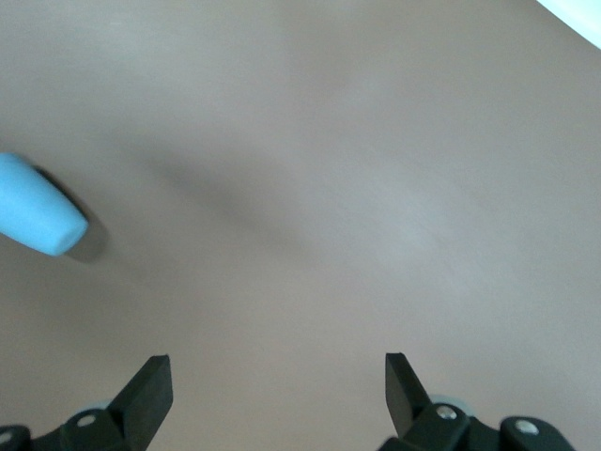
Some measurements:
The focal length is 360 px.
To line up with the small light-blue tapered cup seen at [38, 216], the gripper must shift left.
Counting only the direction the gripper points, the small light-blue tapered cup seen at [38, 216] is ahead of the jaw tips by 0.228 meters.
